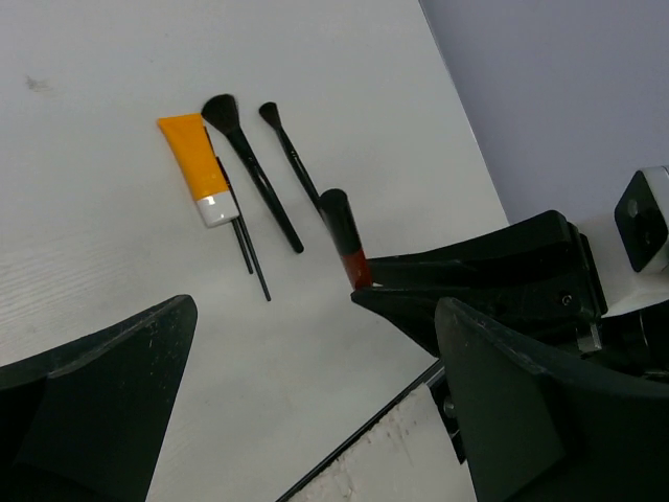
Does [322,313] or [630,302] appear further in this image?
[322,313]

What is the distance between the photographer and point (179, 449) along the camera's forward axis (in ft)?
1.160

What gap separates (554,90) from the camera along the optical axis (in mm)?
656

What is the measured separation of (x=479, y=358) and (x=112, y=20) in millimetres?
461

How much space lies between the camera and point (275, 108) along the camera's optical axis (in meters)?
0.473

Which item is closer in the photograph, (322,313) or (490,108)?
(322,313)

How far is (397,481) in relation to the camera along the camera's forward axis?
0.478 metres

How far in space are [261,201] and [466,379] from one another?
0.366m

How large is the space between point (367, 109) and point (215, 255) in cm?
31.5

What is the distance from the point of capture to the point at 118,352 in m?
0.096

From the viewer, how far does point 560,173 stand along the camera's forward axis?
69.2 cm

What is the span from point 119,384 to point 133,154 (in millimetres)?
339

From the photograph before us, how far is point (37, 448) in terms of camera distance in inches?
2.75

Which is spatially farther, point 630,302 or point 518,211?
point 518,211

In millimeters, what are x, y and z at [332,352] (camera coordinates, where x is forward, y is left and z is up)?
(463, -3, -108)

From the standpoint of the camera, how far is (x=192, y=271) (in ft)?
1.284

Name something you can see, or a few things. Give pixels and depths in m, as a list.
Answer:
- orange-white tube (195, 167): 0.400 m

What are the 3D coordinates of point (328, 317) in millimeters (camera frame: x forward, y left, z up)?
(469, 2, -69)
